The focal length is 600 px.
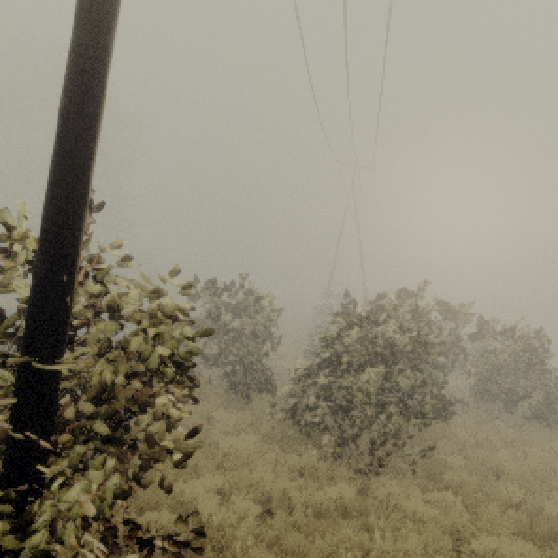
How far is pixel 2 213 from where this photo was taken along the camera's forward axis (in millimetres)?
3878

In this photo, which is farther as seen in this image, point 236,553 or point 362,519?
point 362,519

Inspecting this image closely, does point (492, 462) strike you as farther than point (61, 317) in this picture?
Yes

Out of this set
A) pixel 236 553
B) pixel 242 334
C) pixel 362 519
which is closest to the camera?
pixel 236 553

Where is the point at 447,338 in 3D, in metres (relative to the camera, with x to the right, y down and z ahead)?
(4.68, 1.71, 16.55)

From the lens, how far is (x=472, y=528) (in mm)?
8518

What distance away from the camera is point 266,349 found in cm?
1441

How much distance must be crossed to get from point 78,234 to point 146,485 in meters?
1.88

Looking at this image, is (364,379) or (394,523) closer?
(394,523)

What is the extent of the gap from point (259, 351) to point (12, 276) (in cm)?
995

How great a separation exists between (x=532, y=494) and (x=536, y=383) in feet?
22.5

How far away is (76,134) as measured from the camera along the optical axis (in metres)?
3.79

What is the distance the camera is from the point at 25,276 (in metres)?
4.54

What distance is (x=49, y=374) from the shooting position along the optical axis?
151 inches

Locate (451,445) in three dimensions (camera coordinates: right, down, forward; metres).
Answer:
(3.58, 3.51, 12.24)

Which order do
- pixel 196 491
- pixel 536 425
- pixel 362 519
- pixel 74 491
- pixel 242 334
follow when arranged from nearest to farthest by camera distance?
pixel 74 491 → pixel 196 491 → pixel 362 519 → pixel 242 334 → pixel 536 425

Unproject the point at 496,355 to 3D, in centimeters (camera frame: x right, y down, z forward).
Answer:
(624, 225, 1704)
